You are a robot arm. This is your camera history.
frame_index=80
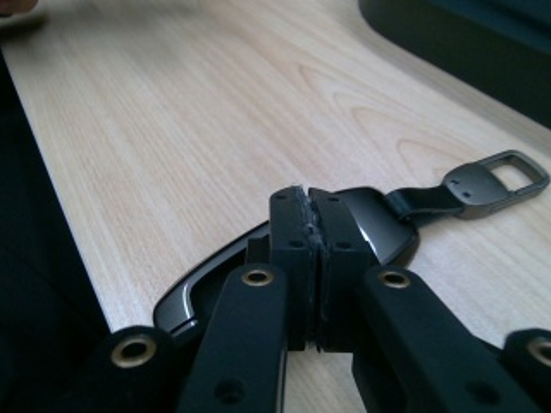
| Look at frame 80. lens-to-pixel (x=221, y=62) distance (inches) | 8.5 |
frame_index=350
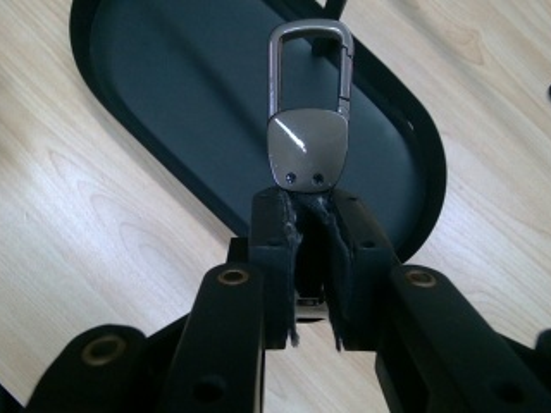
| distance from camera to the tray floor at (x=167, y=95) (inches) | 10.9 |
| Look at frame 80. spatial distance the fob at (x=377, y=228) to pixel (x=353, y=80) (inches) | 4.6 |
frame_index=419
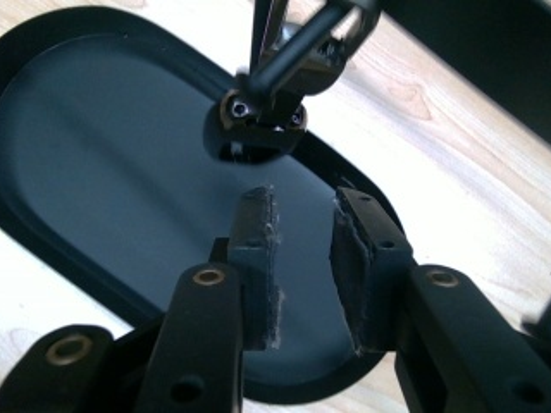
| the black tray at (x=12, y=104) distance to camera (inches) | 9.5 |
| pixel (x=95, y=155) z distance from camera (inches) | 9.6 |
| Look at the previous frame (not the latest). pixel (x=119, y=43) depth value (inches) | 10.9 |
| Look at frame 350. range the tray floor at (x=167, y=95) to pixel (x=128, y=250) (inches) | 4.6 |
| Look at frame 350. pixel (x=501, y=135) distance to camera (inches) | 11.5 |
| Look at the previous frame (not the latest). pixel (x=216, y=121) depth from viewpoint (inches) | 10.9 |
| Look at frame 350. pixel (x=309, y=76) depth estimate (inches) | 11.1 |
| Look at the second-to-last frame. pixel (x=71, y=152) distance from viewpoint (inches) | 10.8 |
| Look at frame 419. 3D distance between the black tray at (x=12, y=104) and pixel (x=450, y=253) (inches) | 12.3 |
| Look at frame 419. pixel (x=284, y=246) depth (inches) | 9.9 |
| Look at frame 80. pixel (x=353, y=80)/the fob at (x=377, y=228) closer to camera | fob at (x=377, y=228) |
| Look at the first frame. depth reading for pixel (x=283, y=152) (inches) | 6.6 |
